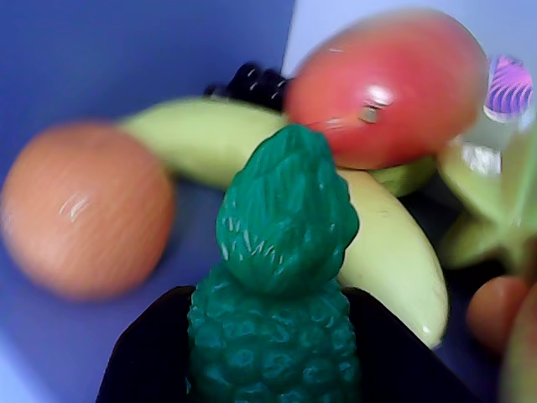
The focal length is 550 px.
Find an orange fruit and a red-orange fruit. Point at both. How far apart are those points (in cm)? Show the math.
Orange fruit: at (85, 206), depth: about 14.2 cm
Red-orange fruit: at (386, 88), depth: about 16.8 cm
Offset across the image: about 9.1 cm
Depth offset = 16.8 - 14.2 = 2.6 cm
Total distance = sqrt(offset across the image^2 + depth offset^2) = sqrt(9.1^2 + 2.6^2) = 9.5 cm
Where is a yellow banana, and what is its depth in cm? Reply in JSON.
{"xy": [394, 253], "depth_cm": 17.0}
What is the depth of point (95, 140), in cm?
15.3
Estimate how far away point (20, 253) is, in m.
0.148
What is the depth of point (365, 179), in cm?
19.3
